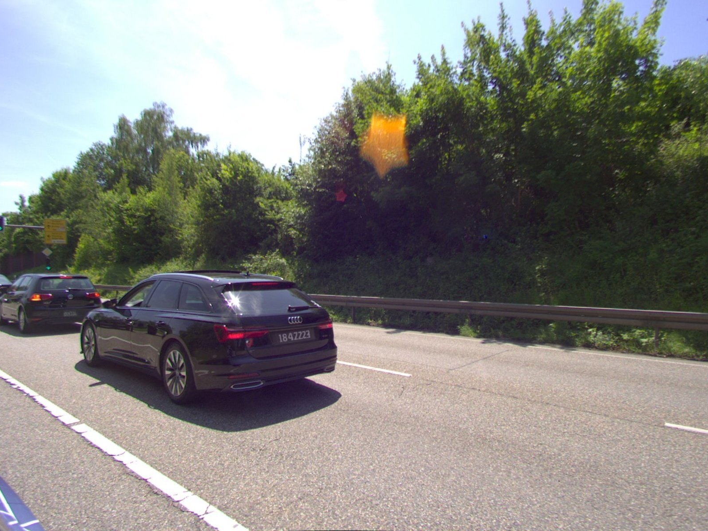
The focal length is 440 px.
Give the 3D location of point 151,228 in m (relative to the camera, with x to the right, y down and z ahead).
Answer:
(-14.93, -2.65, 32.29)

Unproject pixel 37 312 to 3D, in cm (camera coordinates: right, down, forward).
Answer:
(-756, 110, 1040)

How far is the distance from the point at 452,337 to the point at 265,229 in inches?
589

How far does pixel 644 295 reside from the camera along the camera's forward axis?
10419mm

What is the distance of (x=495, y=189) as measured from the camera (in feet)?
43.5

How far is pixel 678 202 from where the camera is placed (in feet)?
38.8

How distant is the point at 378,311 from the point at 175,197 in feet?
81.7

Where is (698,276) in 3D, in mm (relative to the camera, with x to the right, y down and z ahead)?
(7755, 247, 10116)

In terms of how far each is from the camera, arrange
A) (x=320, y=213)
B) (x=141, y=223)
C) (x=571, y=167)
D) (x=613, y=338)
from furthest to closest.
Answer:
1. (x=141, y=223)
2. (x=320, y=213)
3. (x=571, y=167)
4. (x=613, y=338)

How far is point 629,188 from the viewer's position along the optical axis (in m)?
13.4

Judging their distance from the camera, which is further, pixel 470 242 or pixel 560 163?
pixel 470 242

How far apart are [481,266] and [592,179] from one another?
388 centimetres

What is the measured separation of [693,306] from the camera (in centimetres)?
962

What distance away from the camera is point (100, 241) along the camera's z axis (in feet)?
139

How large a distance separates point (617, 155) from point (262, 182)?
59.6 feet

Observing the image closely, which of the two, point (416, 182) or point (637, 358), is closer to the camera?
point (637, 358)

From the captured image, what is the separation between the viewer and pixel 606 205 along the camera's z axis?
42.3ft

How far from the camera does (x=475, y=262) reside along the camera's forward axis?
13.9 m

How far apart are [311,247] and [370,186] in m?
4.41

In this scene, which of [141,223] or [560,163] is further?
[141,223]

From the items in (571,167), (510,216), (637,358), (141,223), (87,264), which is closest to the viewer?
(637,358)

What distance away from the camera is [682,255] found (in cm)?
1061

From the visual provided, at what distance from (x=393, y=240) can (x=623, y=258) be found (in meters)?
8.23
